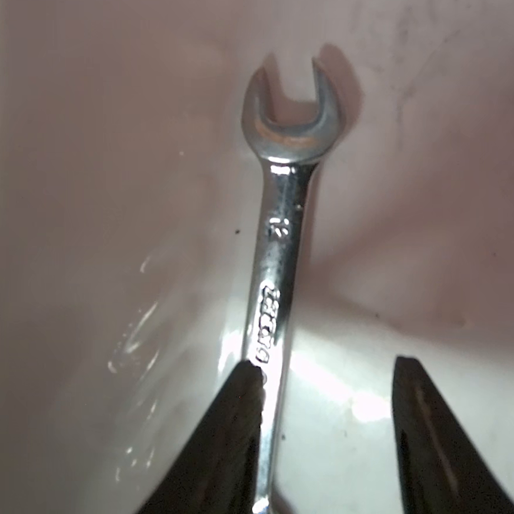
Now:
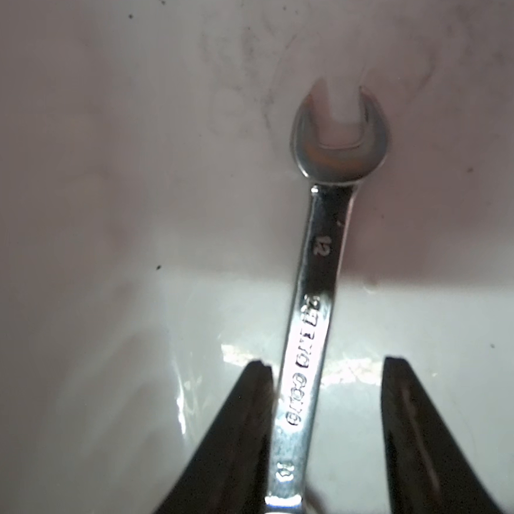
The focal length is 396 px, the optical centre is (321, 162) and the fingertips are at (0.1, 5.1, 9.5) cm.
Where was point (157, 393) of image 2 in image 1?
[198, 363]
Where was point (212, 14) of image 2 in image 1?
out of view
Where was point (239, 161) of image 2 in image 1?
[356, 147]
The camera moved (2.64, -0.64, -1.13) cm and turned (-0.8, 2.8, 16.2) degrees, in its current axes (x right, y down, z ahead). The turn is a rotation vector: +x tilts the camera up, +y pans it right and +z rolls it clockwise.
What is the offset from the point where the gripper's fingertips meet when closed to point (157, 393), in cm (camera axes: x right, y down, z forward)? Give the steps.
In image 1: (198, 363)
Lens distortion: small
Without the rotation = (198, 363) rotated by (0.8, -2.8, -16.2) degrees = (239, 388)
Parallax in x = 239 - 157 = 82 px
Pixels from centre = 239 - 321 = -82 px
Depth = (focal length * move right - pixels from centre * move ahead) / parallax = (396 * 2.64 - (-82) * (-1.13)) / 82 = (1045.44 - 92.66) / 82 = 952.78 / 82 = 11.6 cm
Right of the camera: about -4.8 cm
Down from the camera: about 6.3 cm
From the fingertips = (right, down, depth) - fingertips = (-4.8, 6.3, 11.6) - (0.1, 5.1, 9.5) = (-4.9, 1.2, 2.1) cm
Is that point where the fingertips would close? no
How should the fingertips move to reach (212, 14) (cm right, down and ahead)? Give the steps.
In image 1: out of view, so can't triangulate
Depth by eye: about 11.0 cm
Right of the camera: about -3.0 cm
Down from the camera: about -3.8 cm
From the fingertips = (right, down, depth) - fingertips = (-3.0, -3.8, 11.0) - (0.1, 5.1, 9.5) = (-3.1, -8.9, 1.5) cm
Is that point where the fingertips would close? no
